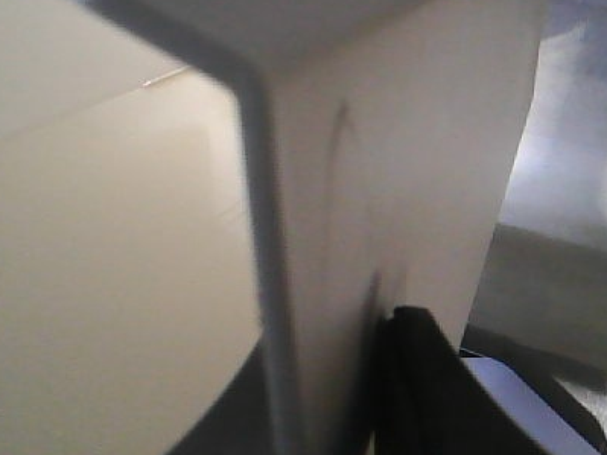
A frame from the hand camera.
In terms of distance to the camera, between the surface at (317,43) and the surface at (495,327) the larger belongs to the surface at (495,327).
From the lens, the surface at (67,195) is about 41.4 cm away.
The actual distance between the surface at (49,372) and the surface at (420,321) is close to 21.7 cm.
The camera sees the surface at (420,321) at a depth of 12.5 cm.
